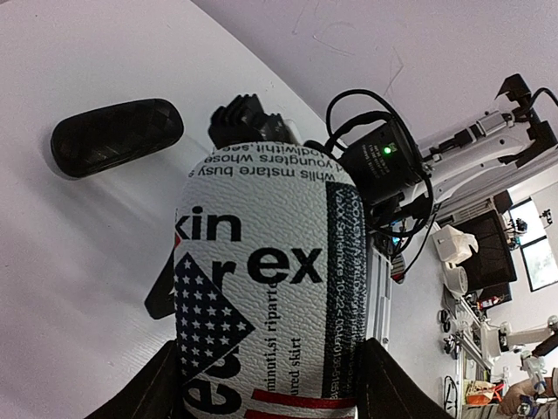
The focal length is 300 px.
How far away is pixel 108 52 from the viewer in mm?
334

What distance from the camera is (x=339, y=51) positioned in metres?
0.570

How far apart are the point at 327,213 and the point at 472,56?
0.656 metres

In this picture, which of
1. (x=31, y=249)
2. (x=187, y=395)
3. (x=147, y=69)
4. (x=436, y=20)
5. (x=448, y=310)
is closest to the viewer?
(x=187, y=395)

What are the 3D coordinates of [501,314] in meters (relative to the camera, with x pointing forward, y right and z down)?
(3.556, 3.713, 1.771)

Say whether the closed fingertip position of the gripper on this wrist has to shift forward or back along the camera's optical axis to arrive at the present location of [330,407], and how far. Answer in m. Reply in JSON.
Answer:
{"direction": "back", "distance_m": 0.017}

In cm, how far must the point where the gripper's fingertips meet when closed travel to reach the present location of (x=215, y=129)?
11.3

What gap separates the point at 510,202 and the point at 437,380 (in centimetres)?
286.6

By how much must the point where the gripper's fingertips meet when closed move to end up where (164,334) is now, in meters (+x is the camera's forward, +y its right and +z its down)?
(0.162, -0.102, 0.072)

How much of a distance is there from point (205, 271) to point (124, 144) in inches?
9.83

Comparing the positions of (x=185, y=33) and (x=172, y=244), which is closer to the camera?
(x=172, y=244)

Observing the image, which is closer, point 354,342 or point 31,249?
point 354,342

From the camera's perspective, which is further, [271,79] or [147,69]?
[271,79]

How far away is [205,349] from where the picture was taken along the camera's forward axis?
75 mm

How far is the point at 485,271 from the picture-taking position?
156.7 cm

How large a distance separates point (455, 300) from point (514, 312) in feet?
14.541

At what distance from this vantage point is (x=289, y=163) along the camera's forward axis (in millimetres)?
86

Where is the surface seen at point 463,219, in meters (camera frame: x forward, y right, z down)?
(1.782, 1.346, 0.105)

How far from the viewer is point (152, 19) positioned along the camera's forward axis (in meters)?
0.418

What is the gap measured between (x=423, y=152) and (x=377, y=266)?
302 millimetres

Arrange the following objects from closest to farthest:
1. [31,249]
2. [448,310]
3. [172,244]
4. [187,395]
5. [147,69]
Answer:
[187,395] < [31,249] < [172,244] < [147,69] < [448,310]

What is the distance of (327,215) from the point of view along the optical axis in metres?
0.084

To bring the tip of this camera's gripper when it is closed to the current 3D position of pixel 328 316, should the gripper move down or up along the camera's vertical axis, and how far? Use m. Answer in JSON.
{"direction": "up", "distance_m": 0.021}

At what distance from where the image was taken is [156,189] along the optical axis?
1.032 ft

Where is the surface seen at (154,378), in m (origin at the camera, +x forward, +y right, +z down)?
(0.067, -0.032, 0.047)

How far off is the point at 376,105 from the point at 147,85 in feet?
1.652

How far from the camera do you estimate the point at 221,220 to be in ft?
0.263
